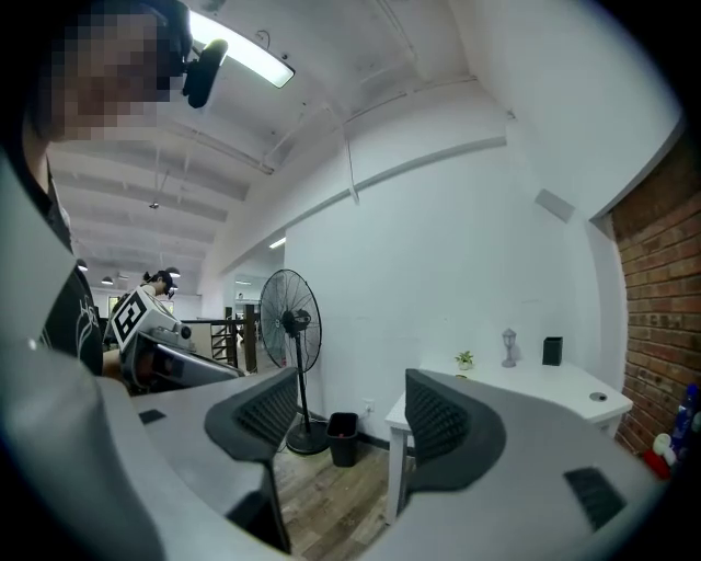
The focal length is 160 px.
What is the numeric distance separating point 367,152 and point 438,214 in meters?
0.87

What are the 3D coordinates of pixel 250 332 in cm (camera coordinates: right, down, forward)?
(-150.7, 74.2, 221.5)

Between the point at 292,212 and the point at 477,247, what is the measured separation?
173.1cm

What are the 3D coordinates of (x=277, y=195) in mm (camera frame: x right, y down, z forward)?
(-977, -1174, 1962)

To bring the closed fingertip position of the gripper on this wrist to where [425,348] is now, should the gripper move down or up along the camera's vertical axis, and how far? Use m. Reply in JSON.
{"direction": "down", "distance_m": 0.340}

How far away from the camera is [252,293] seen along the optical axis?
3124mm

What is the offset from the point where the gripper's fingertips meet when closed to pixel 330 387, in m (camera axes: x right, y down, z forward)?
(-0.162, 0.813, 1.133)

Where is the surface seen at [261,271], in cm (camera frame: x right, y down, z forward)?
(-176.9, -23.8, 304.1)

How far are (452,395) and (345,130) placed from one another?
2.17 metres

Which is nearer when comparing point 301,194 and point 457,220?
point 457,220

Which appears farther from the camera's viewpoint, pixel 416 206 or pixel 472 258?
pixel 416 206

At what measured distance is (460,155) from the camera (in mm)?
860

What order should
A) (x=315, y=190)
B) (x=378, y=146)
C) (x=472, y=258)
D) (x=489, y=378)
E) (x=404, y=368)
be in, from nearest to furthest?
1. (x=489, y=378)
2. (x=472, y=258)
3. (x=404, y=368)
4. (x=378, y=146)
5. (x=315, y=190)

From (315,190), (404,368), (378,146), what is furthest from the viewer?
(315,190)

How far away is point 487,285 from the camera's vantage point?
2.465 ft

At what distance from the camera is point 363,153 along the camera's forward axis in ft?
4.12

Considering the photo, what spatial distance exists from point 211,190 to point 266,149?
1.34m

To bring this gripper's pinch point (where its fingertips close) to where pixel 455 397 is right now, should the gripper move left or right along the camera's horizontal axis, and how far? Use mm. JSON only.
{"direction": "right", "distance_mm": 57}

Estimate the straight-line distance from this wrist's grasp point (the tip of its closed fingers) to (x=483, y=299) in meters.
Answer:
0.98

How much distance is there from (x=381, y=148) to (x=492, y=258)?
47.06 inches

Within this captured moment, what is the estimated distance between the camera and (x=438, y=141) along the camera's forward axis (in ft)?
2.95

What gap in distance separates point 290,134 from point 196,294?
4.86 m

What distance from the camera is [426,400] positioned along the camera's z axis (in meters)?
0.08

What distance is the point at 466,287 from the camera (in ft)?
2.68

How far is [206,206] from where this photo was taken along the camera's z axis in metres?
2.79

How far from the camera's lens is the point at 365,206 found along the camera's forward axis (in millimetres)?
1246

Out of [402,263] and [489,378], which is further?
[402,263]
